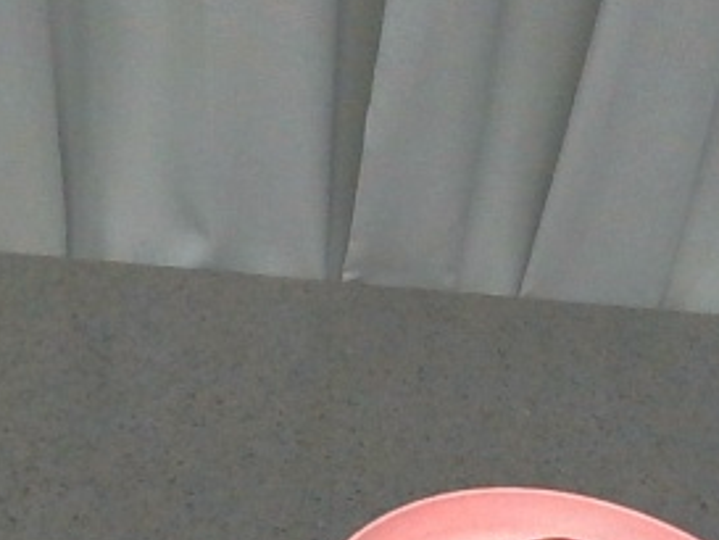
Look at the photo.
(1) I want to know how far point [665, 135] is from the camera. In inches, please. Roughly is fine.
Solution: about 27 inches
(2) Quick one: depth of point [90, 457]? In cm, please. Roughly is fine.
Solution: about 55 centimeters
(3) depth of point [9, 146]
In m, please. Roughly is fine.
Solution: about 0.71 meters
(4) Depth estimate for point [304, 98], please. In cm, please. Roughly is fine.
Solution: about 68 centimeters
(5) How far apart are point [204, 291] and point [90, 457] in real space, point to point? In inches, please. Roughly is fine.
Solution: about 8 inches
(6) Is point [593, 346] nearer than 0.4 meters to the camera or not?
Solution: no
